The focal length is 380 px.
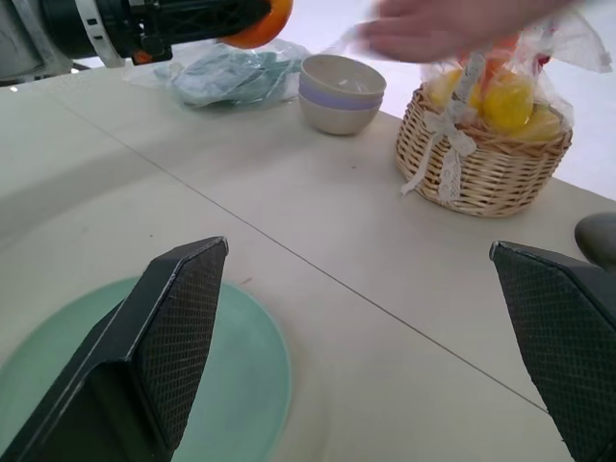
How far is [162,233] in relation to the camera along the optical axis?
1.317 ft

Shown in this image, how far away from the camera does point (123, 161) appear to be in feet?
1.603

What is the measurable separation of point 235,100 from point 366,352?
444mm

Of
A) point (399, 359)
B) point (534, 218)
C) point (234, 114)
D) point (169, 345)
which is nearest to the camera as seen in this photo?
point (169, 345)

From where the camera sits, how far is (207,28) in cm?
26.9

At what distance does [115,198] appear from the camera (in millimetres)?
434

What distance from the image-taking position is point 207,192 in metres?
0.461

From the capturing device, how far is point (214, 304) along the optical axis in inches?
3.77

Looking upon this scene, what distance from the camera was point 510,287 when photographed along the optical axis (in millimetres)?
95

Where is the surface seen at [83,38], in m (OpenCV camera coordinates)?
(-0.148, -0.129, 0.258)

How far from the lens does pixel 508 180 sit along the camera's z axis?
0.456 meters

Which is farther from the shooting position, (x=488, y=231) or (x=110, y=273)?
(x=488, y=231)

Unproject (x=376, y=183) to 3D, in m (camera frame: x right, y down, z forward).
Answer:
(0.100, -0.063, 0.514)

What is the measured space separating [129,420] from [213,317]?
0.120ft

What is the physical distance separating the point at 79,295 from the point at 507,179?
18.47 inches

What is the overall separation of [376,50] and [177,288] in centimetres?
36.2

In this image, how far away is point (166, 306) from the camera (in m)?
0.067

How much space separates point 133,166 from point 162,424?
47.4 centimetres

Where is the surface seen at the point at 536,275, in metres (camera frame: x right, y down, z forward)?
(0.051, 0.010, 0.083)

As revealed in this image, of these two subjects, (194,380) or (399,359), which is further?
(399,359)

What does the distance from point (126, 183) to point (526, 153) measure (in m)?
0.465

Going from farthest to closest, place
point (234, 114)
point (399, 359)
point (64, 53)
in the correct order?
point (234, 114)
point (399, 359)
point (64, 53)
